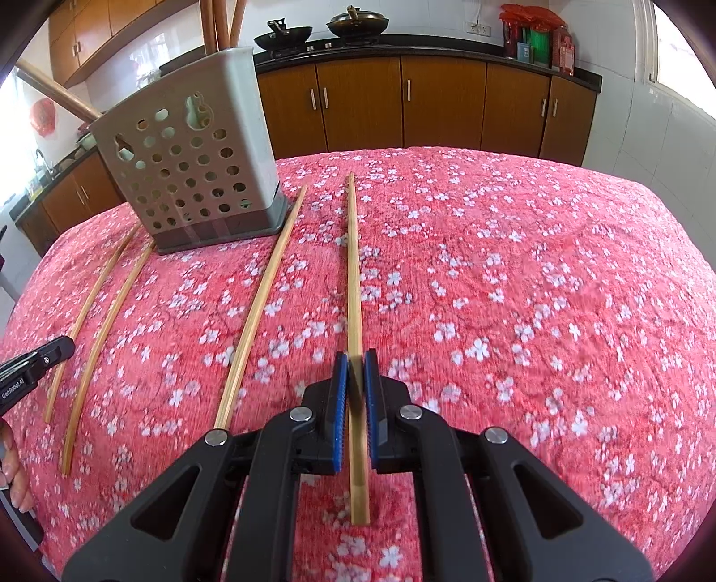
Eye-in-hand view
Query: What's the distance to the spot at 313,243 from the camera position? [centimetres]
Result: 18.8
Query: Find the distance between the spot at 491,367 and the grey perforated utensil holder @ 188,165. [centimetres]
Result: 22.1
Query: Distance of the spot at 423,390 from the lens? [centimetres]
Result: 11.7
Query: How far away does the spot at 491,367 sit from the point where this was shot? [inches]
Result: 4.7
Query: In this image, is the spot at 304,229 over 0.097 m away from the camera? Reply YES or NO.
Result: YES.
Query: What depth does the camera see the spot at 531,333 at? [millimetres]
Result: 127
